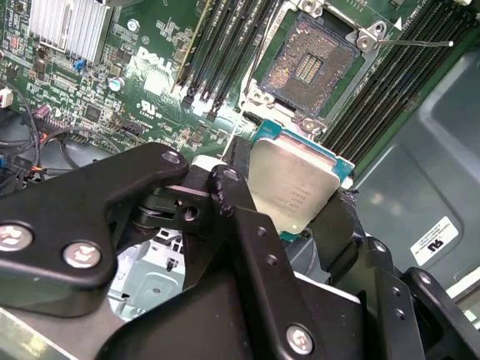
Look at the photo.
which one is more distant the thin locking lever or the chip Answer: the thin locking lever
Give your best guess for how wide the socket is. [inches] A rough figure will do. Say it as you would aloud. Answer: two inches
How far apart are the socket seen at (307, 66) and the thin locking lever seen at (421, 42) in real space, point to point (inches)? A rough figure will do. Say it as you would aloud. Answer: three inches
Report the depth value at the socket. [inches] A rough figure will do. Say it as you would aloud. Answer: nine inches
